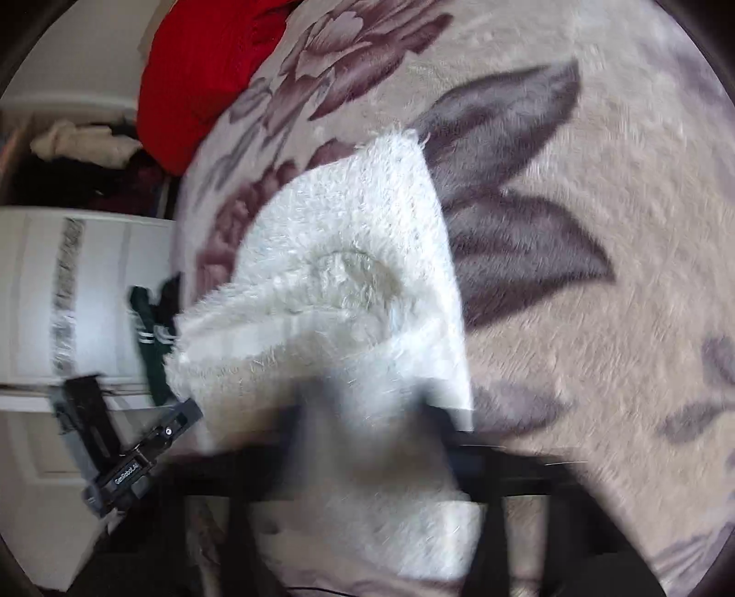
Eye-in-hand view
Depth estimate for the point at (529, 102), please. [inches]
Its depth is about 3.6 inches.
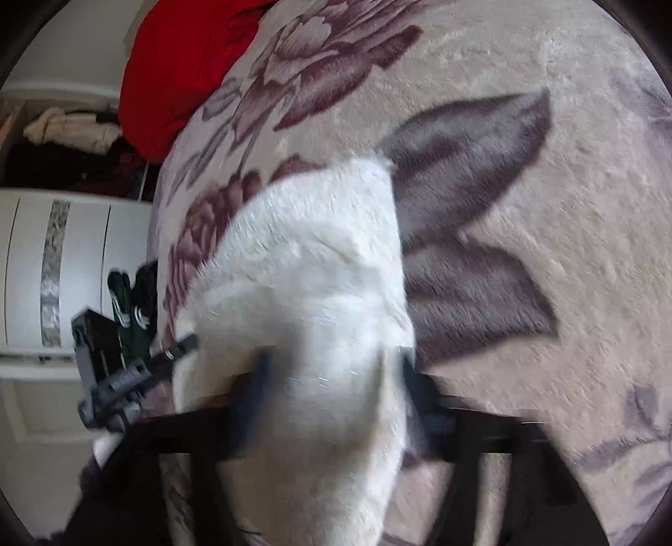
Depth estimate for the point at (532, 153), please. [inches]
Its depth is about 3.1 inches.
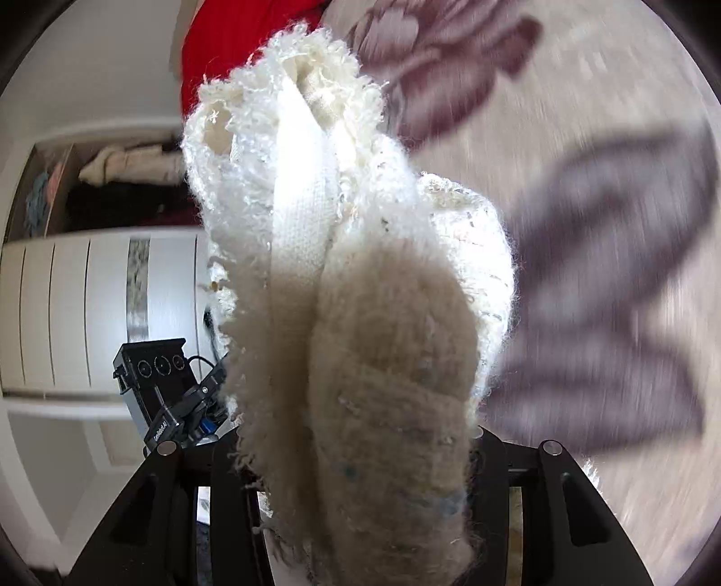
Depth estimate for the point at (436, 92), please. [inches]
Its depth is about 8.0 inches.
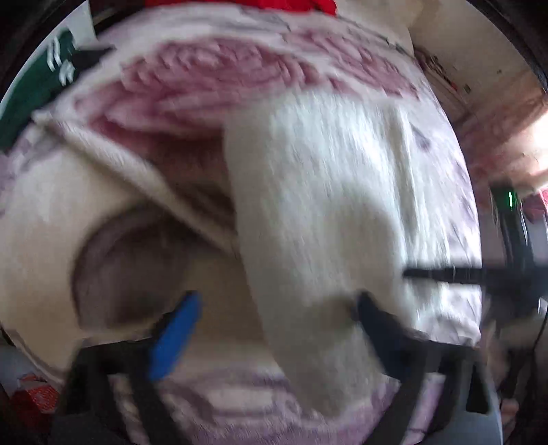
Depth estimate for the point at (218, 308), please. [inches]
Its depth is about 7.1 inches.
